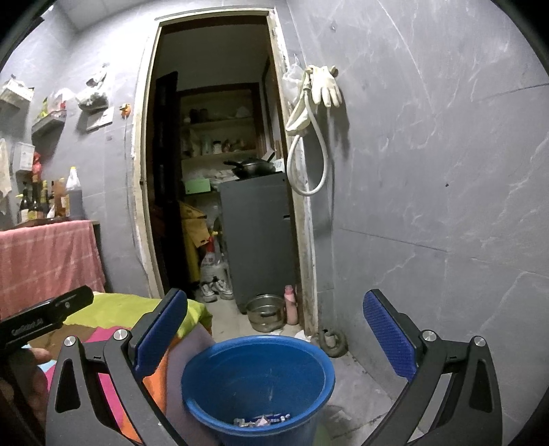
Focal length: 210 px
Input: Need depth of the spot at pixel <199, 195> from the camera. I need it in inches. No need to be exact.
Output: Roughly 75 inches.
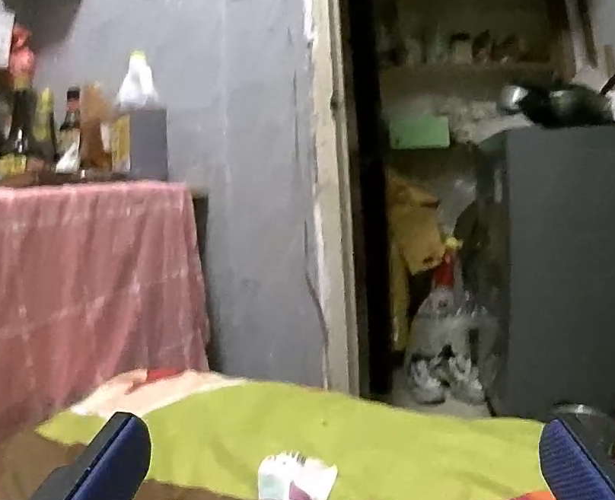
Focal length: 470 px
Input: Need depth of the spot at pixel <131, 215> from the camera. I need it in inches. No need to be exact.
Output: Roughly 24 inches.
